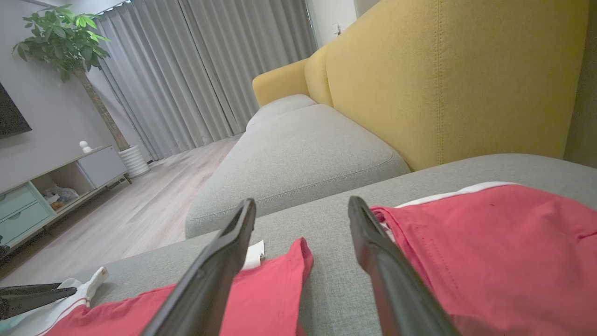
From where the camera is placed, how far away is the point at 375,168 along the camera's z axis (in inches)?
19.53

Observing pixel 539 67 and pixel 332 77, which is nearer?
pixel 539 67

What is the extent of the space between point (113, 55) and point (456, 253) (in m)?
4.297

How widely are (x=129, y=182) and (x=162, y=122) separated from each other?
1.147 meters

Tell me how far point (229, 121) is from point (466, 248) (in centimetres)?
366.3

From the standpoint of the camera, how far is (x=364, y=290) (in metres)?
0.184

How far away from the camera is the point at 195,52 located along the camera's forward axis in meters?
3.071

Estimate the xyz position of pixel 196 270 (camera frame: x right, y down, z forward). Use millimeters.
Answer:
(-32, 26, 71)

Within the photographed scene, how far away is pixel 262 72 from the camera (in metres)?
3.225

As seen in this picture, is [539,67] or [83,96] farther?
[83,96]

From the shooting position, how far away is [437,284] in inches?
5.07

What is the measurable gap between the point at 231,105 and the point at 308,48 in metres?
1.351

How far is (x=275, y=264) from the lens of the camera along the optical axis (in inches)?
8.84

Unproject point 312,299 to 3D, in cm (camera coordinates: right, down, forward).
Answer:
(1.1, 9.4, 18.9)

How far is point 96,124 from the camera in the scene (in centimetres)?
274.8

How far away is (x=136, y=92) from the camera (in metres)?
3.216

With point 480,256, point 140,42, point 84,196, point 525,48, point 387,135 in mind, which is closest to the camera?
point 480,256

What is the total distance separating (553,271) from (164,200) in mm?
2027

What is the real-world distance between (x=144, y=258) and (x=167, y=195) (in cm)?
171.9

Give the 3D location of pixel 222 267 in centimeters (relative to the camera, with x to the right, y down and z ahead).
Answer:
(-2.5, 2.7, 7.5)

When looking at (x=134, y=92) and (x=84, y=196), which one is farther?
(x=134, y=92)

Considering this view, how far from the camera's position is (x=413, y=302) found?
0.061m

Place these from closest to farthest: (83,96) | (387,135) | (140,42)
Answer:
(387,135)
(83,96)
(140,42)
